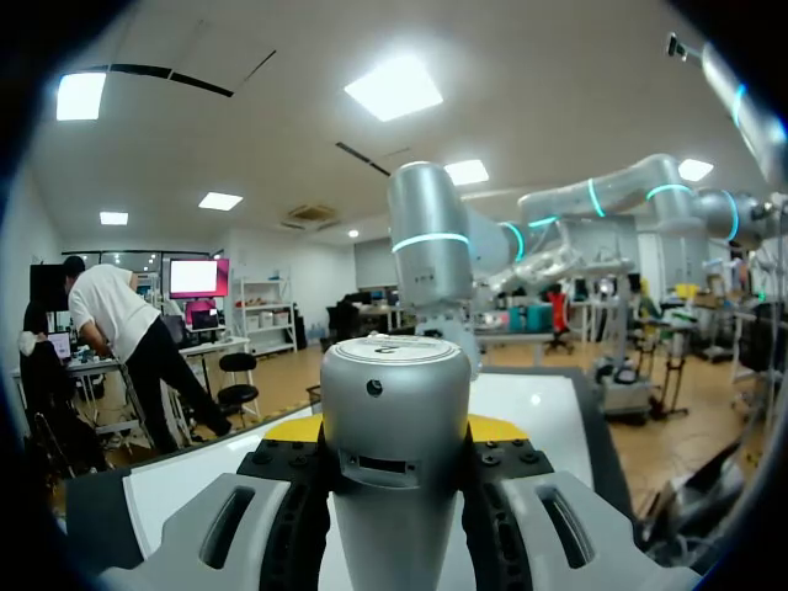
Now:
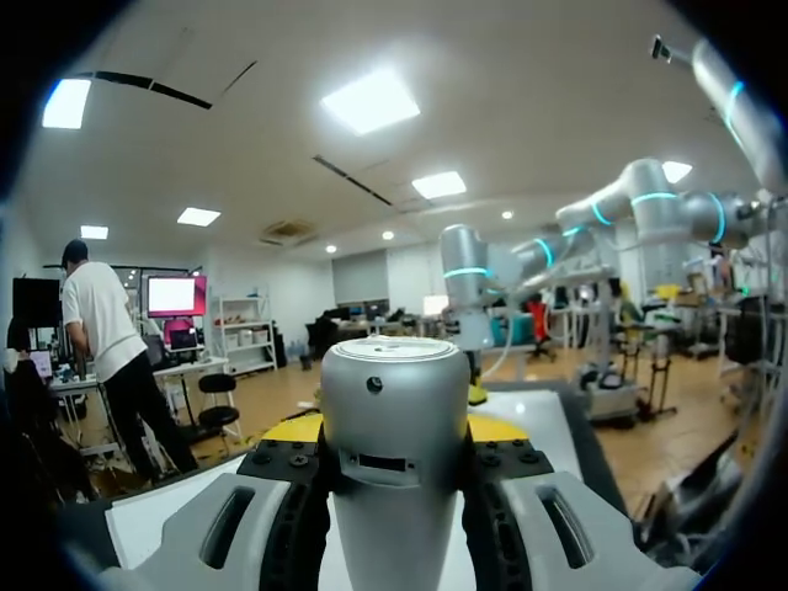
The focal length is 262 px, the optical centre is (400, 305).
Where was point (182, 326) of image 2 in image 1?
[204, 307]
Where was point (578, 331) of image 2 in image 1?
[596, 325]
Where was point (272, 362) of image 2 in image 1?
[292, 344]
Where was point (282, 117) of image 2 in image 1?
[305, 104]
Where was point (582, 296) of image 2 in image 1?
[602, 289]
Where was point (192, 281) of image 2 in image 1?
[215, 263]
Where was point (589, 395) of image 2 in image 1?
[603, 389]
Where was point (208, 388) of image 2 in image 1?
[228, 367]
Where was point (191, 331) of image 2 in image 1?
[212, 313]
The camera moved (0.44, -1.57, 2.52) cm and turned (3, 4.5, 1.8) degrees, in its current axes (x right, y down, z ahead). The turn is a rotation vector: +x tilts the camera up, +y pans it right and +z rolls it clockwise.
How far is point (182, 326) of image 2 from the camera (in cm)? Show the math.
Same point in image 1: (204, 307)
Lens distortion: too large to triangulate
Estimated depth ≈ 173.0 cm
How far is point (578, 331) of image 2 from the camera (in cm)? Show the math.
Same point in image 1: (596, 325)
Lens distortion: too large to triangulate
Estimated depth ≈ 399.4 cm
